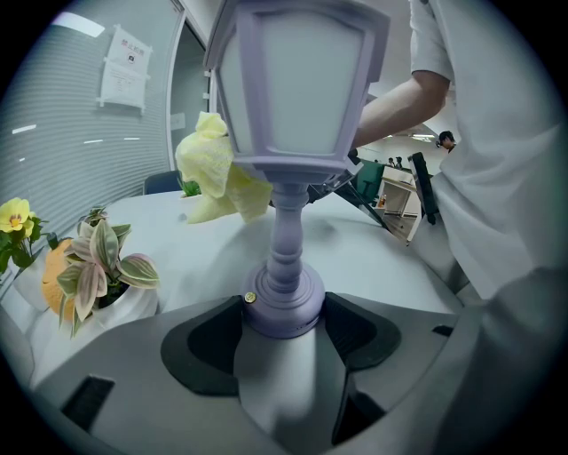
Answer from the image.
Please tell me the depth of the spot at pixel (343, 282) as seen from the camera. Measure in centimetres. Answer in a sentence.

The spot at pixel (343, 282) has a depth from the camera of 13.2 cm.

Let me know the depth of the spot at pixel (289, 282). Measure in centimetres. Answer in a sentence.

In this image, the depth of the spot at pixel (289, 282) is roughly 8.9 cm.

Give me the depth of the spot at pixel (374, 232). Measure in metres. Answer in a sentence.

In this image, the depth of the spot at pixel (374, 232) is roughly 0.229 m.

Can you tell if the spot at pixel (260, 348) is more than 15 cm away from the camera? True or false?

False

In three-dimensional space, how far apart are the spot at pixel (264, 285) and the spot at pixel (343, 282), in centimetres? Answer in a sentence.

In the real scene, the spot at pixel (264, 285) and the spot at pixel (343, 282) are separated by 8.8 cm, point to point.

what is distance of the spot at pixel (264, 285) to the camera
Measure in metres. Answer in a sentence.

The range from the camera to the spot at pixel (264, 285) is 0.093 m.

